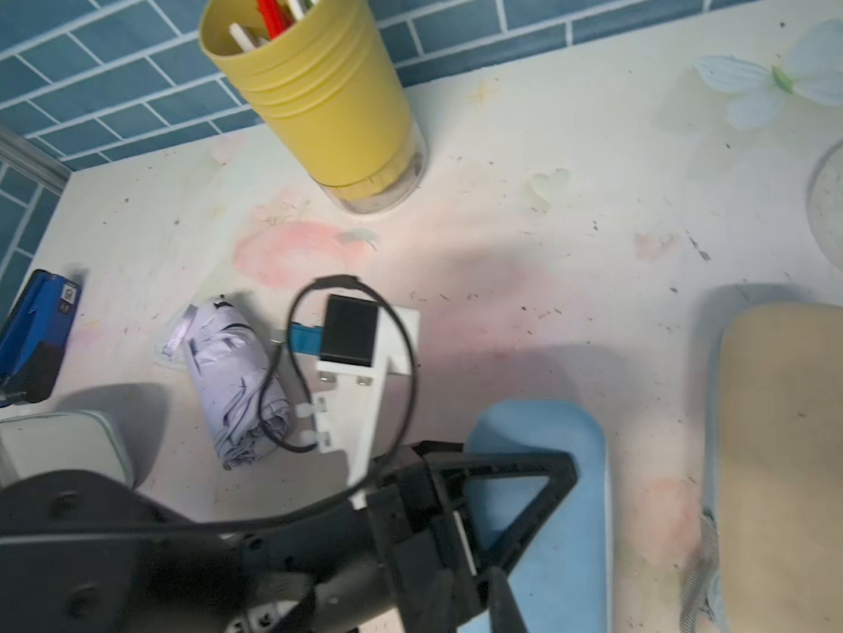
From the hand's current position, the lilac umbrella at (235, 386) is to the left.
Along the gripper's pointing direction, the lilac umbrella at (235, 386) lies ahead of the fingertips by 22.2 cm.
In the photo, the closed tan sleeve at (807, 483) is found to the right of the gripper.
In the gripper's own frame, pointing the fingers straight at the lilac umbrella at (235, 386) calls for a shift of 19.2 cm left and 7.7 cm down.
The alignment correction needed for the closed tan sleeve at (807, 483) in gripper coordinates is 17.1 cm right and 4.9 cm down.
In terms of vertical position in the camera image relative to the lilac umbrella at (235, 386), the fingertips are further down.
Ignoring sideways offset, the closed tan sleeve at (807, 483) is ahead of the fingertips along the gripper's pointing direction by 8.8 cm.
